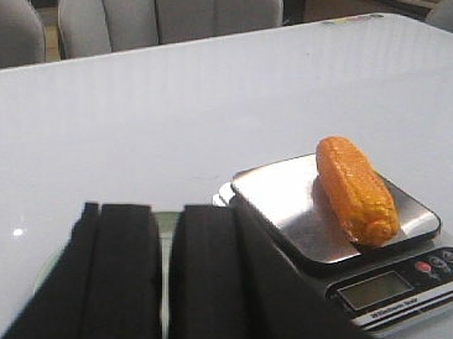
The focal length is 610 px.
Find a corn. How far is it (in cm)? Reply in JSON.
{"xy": [359, 197], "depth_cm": 46.8}
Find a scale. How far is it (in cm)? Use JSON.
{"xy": [392, 286], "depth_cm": 45.3}
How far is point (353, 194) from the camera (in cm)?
47.3
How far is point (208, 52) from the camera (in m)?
0.969
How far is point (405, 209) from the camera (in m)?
0.519
